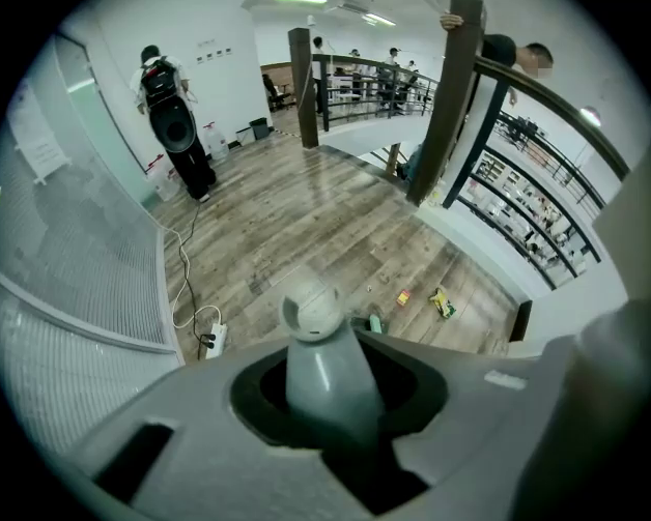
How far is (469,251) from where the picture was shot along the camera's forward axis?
0.819 m

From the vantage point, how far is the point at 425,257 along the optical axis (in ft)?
2.820

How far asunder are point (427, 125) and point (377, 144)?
92.64 inches

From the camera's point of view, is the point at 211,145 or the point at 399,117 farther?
the point at 399,117

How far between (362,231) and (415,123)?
378.1 cm

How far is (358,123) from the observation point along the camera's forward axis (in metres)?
1.972

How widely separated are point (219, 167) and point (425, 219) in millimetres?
2538

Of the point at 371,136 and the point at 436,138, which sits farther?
the point at 371,136

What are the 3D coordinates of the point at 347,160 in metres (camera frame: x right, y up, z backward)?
(0.231, 1.069, -1.475)

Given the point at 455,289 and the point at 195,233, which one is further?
the point at 195,233

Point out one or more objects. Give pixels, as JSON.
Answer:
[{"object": "black speaker", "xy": [176, 124]}, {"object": "railing", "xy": [494, 106]}]

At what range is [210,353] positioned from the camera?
64.9 cm

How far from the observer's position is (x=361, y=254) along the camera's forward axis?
90.7 cm

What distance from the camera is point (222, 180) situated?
4.989 feet

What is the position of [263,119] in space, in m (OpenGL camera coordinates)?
(-1.032, 2.305, -1.942)

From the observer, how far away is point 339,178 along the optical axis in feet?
4.276

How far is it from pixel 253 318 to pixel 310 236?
593mm

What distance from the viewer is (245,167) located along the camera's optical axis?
5.294 ft
